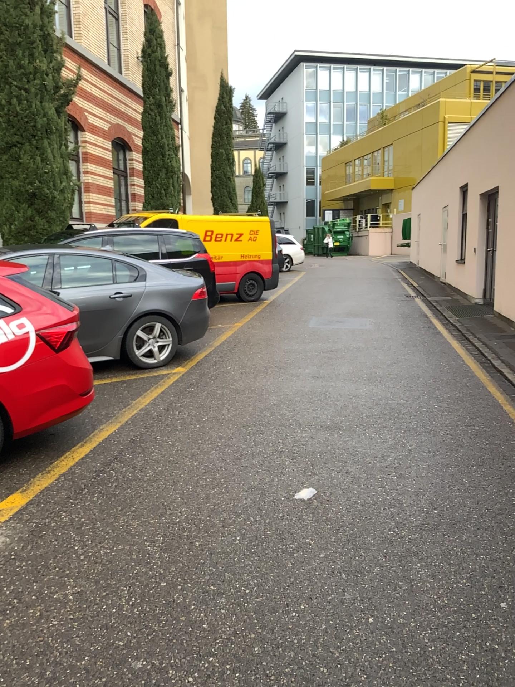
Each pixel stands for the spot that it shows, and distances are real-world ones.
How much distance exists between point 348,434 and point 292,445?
48 centimetres

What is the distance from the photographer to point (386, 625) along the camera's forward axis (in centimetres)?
230

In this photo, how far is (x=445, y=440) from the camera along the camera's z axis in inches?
167

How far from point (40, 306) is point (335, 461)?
2257 millimetres

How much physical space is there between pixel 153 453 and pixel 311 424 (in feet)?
4.31

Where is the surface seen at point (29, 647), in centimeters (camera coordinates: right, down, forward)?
(-86, 118, 218)

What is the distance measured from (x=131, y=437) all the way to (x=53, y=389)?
788mm

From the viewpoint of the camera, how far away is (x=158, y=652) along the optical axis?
216cm

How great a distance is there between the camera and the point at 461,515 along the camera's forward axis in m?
3.18

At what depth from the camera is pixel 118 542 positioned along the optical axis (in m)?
2.90

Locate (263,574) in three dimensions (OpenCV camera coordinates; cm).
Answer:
(3, 109, 262)

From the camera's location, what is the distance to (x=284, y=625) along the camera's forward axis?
2293 millimetres

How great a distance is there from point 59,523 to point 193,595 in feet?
3.28

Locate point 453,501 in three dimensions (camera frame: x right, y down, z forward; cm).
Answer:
(115, 96, 333)

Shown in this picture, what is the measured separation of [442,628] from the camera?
2289mm

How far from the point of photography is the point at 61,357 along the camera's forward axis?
3.88 meters

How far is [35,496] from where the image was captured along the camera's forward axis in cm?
336

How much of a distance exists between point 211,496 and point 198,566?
2.37 ft
